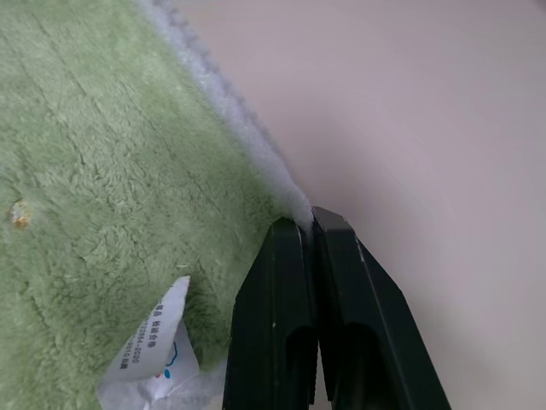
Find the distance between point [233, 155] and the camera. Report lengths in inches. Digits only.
4.0
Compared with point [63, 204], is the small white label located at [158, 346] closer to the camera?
Yes.
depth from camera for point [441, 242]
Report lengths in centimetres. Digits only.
14.9
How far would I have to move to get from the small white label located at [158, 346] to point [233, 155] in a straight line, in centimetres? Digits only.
5.6
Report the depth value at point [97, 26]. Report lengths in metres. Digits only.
0.113
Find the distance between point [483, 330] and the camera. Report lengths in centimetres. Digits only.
13.4
